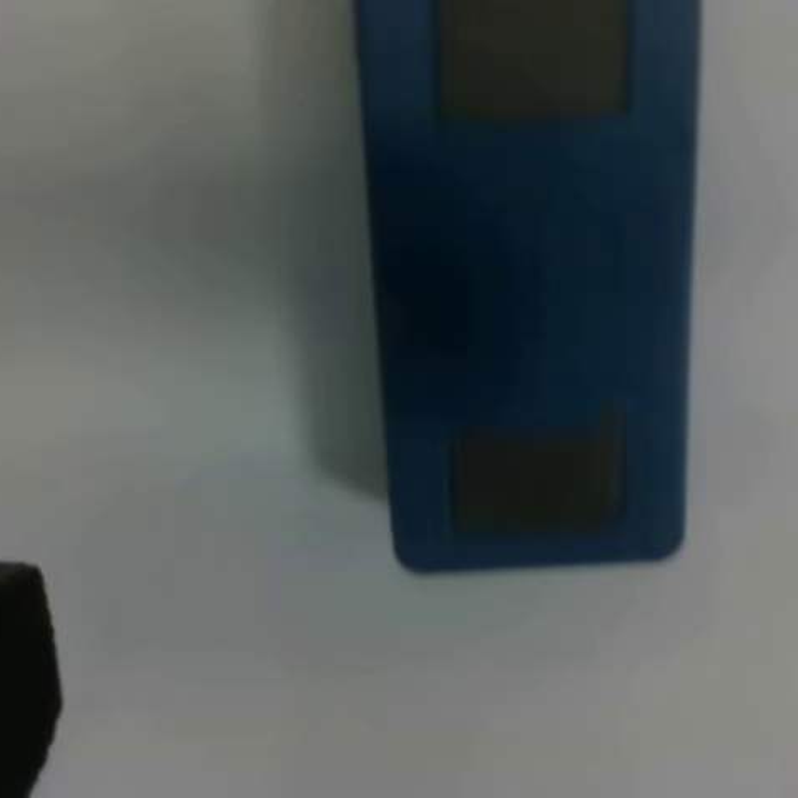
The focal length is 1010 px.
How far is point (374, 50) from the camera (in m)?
0.149
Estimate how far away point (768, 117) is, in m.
0.174
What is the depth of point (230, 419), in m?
0.191
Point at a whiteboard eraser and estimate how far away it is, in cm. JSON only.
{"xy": [531, 281], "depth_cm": 15.9}
